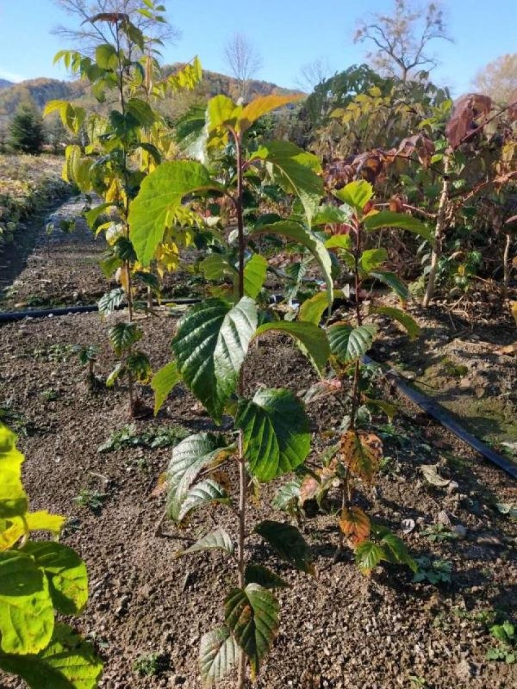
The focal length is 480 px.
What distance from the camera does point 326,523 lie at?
2.15 m

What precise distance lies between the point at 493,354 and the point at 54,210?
35.1ft

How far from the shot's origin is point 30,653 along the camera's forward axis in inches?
28.7

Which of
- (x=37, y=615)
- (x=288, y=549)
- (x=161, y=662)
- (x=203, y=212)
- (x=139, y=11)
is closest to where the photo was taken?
(x=37, y=615)

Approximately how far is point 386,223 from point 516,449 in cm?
207

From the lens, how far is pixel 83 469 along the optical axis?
2.57m

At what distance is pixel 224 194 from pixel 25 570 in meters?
0.85

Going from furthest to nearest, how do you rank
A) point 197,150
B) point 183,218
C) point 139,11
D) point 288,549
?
point 183,218, point 139,11, point 288,549, point 197,150

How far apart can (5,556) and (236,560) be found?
1470 millimetres

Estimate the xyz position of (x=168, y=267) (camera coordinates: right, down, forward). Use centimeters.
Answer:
(-64, -54, 343)

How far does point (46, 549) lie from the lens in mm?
750

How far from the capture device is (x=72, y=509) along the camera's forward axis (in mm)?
2277

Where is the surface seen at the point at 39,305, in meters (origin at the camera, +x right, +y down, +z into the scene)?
(-2.32, -0.42, 5.13)

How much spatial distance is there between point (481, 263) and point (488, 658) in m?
3.13

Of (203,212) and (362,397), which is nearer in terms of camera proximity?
(362,397)

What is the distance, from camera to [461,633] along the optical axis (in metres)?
1.67

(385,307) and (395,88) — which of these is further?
(395,88)

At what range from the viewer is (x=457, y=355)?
3.71 meters

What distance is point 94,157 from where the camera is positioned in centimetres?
272

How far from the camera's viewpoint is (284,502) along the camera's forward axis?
1.85m

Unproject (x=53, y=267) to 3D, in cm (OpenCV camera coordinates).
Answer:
(-276, -104, 651)

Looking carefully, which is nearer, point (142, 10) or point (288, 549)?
point (288, 549)

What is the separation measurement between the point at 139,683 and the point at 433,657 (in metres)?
0.95
